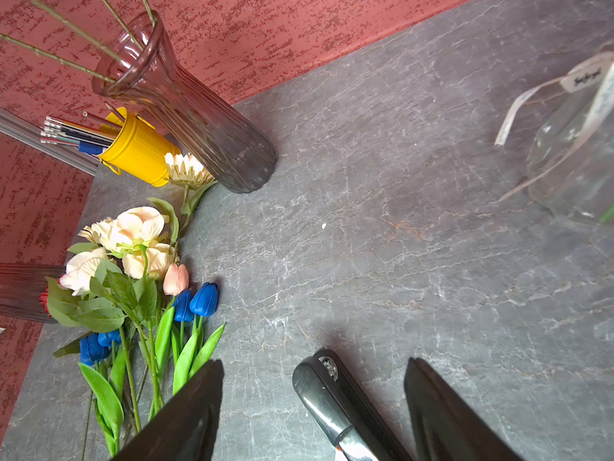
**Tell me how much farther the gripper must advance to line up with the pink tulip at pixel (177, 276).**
approximately 10.3 inches

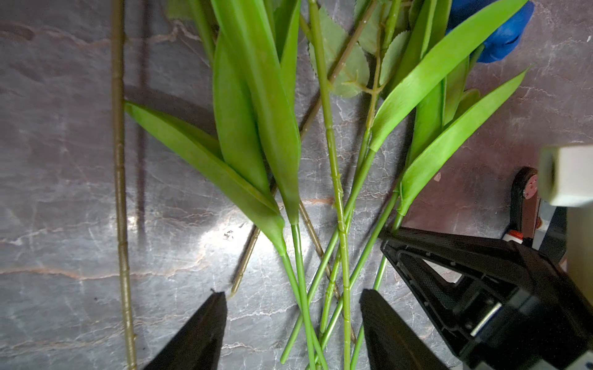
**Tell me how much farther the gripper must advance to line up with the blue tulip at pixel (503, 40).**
approximately 4.3 inches

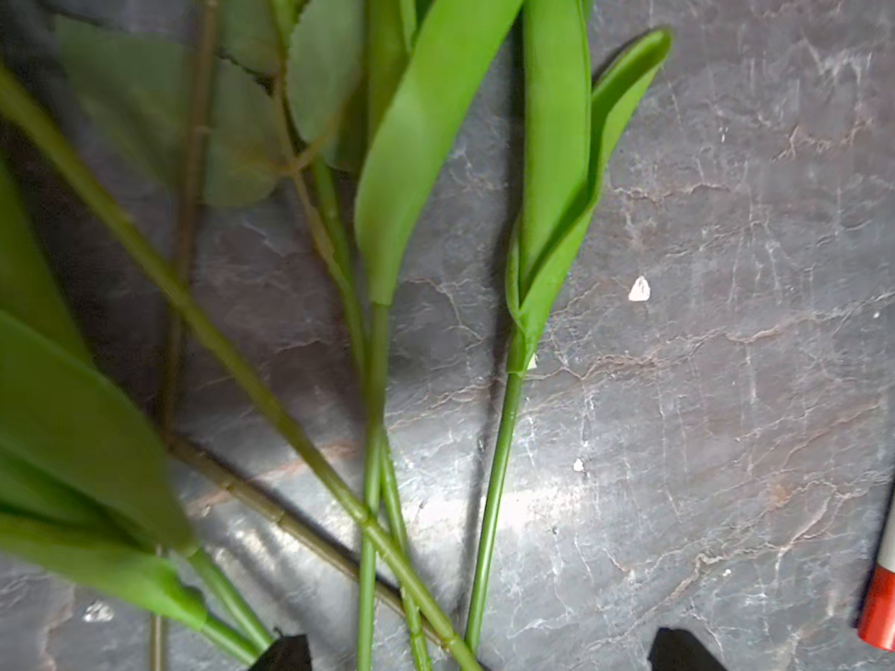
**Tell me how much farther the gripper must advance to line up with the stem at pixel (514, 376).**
approximately 3.0 inches

